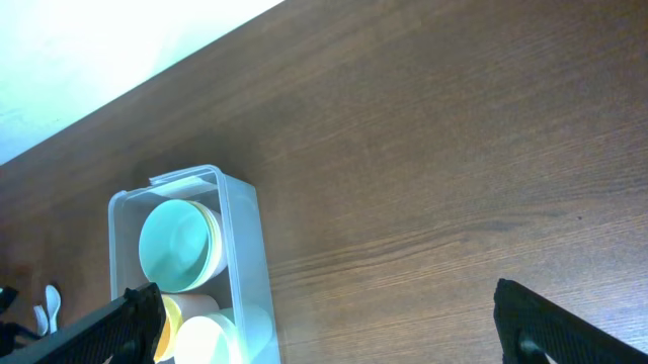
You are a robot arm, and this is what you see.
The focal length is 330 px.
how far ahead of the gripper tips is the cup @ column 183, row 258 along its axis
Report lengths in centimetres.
31.0 centimetres more.
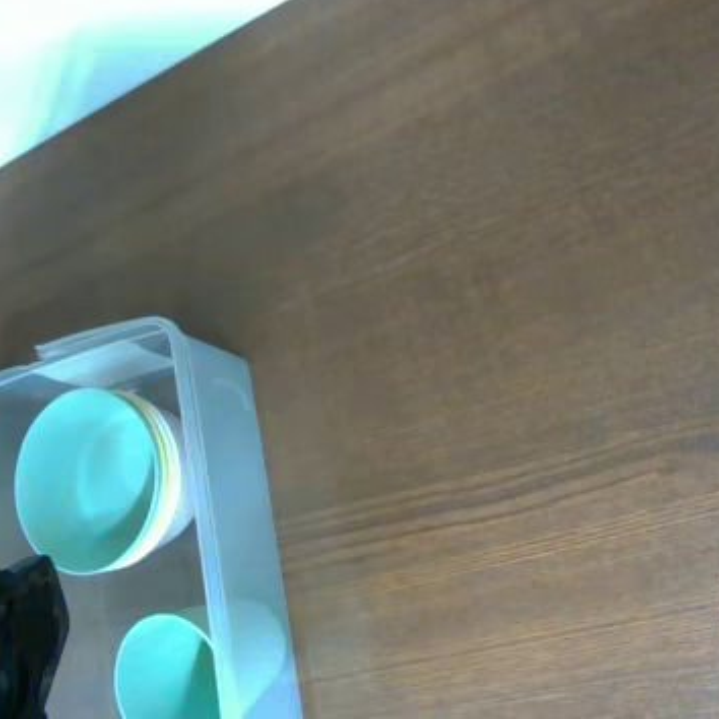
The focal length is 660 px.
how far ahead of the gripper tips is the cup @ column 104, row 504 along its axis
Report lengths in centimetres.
31.1 centimetres more.
